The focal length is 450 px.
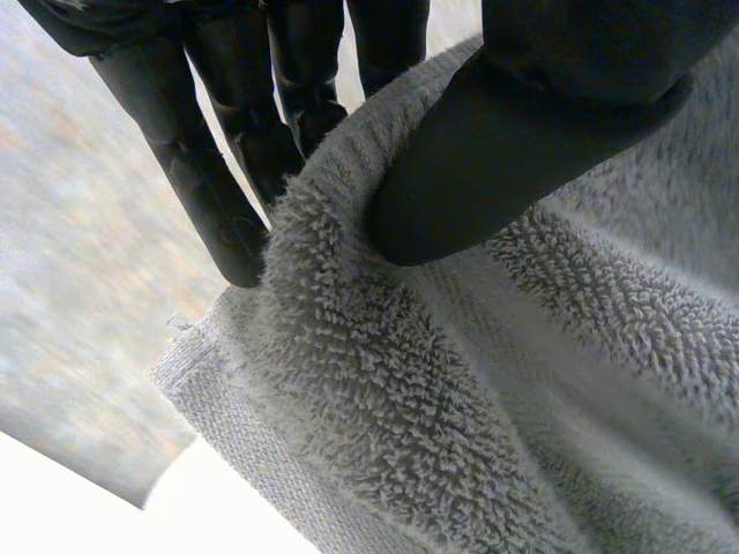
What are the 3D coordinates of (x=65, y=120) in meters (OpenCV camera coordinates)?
(-0.352, -0.185, 0.518)

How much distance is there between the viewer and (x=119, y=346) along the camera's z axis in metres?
0.596

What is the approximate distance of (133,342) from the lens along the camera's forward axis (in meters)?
0.603

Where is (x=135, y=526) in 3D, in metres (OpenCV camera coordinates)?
(-0.313, 0.328, 0.599)

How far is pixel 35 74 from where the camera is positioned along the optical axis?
1.633 ft

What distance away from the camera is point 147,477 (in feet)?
2.120

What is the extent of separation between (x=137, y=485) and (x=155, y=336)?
0.728ft

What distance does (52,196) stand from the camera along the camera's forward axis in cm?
52.9

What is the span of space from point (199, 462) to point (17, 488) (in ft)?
0.658

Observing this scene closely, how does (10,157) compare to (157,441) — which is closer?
(10,157)

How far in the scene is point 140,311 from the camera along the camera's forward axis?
598 mm

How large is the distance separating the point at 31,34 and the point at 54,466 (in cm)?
51.9

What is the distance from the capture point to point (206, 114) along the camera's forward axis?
0.582 m

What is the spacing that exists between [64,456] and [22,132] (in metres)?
0.411

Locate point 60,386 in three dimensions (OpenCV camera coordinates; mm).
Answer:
(-397, 135, 576)

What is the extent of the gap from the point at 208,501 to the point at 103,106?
49.9cm

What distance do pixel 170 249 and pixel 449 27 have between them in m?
0.538

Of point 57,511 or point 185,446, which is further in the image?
point 185,446

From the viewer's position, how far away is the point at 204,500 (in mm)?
572

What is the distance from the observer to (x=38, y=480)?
54.1 cm
